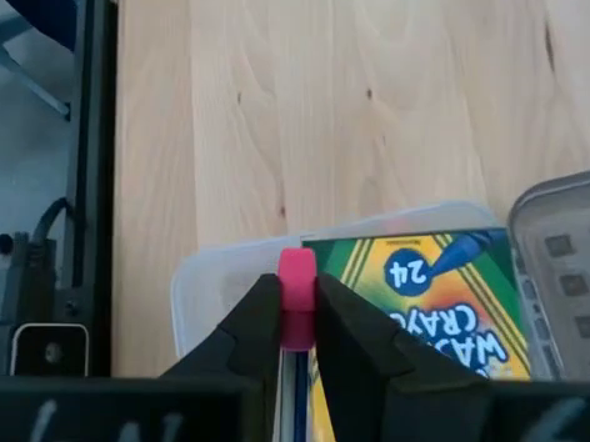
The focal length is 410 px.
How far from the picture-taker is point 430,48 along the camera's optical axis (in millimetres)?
218

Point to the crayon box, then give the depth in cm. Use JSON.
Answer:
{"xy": [424, 307], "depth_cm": 14.0}

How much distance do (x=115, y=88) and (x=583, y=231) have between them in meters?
0.26

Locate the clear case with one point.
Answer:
(223,277)

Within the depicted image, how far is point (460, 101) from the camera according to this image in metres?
0.21

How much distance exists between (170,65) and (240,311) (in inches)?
7.96

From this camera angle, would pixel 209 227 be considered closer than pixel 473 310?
No

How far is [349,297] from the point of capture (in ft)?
0.29

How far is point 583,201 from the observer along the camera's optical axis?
7.37 inches

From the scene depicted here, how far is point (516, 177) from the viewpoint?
0.649 ft

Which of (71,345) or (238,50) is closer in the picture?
(71,345)

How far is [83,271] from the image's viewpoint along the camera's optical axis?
20.8 cm

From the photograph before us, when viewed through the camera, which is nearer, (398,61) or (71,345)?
(71,345)

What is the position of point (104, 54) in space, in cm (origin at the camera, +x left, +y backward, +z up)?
(11.9, -24.2, 10.4)

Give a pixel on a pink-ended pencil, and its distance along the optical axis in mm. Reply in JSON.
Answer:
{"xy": [295, 286], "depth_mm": 102}

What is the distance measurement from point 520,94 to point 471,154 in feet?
0.13

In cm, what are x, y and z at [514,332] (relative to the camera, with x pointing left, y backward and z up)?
(-7.1, -13.9, -3.7)

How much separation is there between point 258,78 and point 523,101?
5.29 inches

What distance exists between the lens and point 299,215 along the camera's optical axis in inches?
8.09

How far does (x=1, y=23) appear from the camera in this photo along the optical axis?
123.7cm
